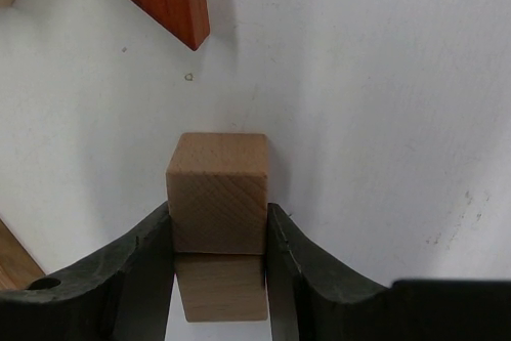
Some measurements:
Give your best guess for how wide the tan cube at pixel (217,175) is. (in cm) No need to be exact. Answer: 3 cm
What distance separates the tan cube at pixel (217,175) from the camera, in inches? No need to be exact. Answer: 5 in
